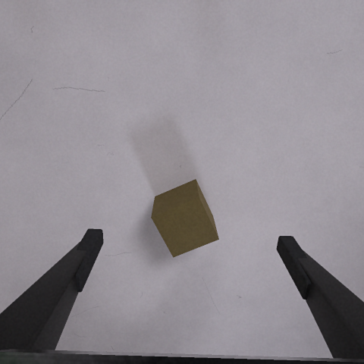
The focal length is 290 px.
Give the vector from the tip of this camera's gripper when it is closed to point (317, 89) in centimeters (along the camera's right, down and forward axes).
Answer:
(7.2, -7.6, 3.6)

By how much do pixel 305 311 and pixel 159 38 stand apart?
0.696 ft

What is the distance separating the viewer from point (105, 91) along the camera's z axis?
0.158 meters

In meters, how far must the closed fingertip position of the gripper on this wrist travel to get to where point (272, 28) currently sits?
0.115

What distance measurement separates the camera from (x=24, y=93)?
0.158 m

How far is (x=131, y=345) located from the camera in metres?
0.225

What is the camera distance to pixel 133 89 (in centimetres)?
15.8

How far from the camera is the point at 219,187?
0.180 meters

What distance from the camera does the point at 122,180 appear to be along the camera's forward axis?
17.7cm

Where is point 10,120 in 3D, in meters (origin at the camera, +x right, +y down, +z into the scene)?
(-0.098, -0.035, 0.163)

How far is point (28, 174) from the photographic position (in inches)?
6.86

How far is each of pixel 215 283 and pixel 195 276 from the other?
0.051 ft

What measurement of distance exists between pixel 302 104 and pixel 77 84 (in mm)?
126

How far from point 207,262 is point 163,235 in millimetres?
56

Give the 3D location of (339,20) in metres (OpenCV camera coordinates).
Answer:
(0.081, -0.083, 0.148)

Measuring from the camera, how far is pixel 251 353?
0.756ft

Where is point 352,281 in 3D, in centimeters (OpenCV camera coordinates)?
(12.2, 7.2, 20.7)

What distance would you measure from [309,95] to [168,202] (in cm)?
9.9

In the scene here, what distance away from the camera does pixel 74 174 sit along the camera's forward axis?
6.88 inches

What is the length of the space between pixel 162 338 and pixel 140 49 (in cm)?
20.4
